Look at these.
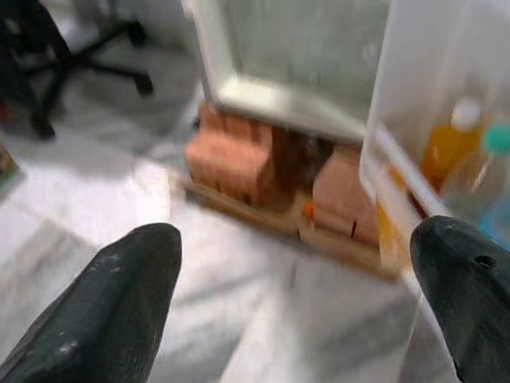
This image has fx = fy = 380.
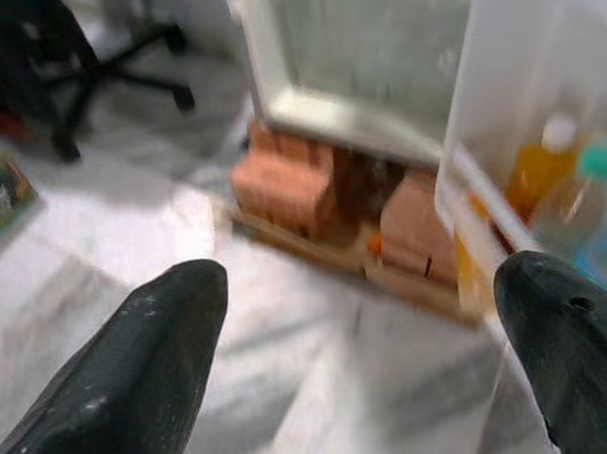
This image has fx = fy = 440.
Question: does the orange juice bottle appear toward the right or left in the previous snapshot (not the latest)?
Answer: right

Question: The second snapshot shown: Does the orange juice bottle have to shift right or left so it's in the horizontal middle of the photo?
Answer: left

